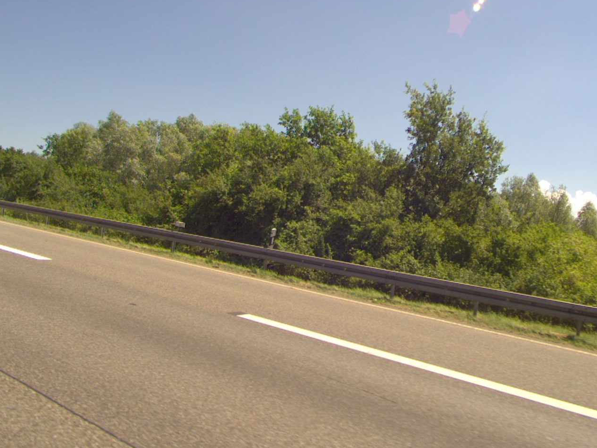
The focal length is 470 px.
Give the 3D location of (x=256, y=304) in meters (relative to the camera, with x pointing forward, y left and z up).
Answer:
(8.60, 0.75, -1.41)

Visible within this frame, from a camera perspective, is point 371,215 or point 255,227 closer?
point 371,215

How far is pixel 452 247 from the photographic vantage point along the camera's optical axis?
1359 centimetres

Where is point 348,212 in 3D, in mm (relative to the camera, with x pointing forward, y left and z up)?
(15096, -1652, 364)

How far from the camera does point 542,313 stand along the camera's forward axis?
8858 millimetres

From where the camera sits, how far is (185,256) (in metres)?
15.9

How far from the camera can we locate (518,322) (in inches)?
400

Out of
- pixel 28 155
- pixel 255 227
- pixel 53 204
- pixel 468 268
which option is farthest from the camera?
pixel 28 155

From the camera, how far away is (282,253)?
12.9 metres

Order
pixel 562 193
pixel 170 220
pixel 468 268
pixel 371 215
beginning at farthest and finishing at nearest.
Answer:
pixel 562 193 → pixel 170 220 → pixel 371 215 → pixel 468 268

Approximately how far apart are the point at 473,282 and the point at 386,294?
2.35m

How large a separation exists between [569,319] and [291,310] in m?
5.39

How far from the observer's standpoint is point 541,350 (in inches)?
295

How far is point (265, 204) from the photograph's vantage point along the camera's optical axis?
54.9 feet

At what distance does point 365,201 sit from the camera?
56.2 ft

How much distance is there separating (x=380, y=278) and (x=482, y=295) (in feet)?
8.04

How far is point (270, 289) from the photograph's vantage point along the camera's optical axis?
10.7 m

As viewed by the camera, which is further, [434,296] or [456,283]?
[434,296]

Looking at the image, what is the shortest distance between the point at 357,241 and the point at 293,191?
381cm

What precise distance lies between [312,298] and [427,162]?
32.3 feet

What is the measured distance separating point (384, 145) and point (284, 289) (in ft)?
35.6

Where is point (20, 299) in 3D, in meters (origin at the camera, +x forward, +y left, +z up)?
(6.84, 3.82, -1.00)

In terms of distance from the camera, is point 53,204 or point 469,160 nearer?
point 469,160
